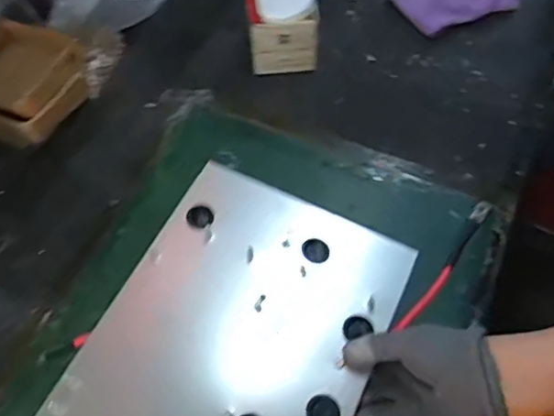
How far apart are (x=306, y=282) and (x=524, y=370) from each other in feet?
0.671

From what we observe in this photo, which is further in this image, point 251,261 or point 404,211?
point 404,211

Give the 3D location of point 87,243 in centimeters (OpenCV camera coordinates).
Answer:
(-27.2, 5.0, 81.9)

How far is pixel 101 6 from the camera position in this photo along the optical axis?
85.1 cm

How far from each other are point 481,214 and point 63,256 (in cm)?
56.1

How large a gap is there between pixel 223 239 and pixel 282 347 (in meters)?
0.124

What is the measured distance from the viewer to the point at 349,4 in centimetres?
103.6

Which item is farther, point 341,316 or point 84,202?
point 84,202

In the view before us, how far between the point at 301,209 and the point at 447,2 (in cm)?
59.5

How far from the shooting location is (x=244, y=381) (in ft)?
1.739

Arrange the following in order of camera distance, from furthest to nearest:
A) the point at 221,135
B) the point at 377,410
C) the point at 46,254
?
the point at 221,135
the point at 46,254
the point at 377,410

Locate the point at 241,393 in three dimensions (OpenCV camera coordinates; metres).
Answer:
(-0.032, 0.165, 0.525)

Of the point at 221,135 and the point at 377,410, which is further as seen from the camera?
the point at 221,135

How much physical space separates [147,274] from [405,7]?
28.01 inches

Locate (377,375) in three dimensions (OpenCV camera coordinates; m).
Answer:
(0.094, 0.157, 0.555)

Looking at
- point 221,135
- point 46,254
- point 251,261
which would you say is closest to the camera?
point 251,261

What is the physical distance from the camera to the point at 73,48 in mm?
837

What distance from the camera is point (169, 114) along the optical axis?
0.919 meters

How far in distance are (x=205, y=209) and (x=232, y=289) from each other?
0.090m

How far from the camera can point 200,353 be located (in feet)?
1.780

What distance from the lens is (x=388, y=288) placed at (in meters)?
0.556

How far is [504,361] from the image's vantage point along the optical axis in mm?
457

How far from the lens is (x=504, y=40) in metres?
0.971
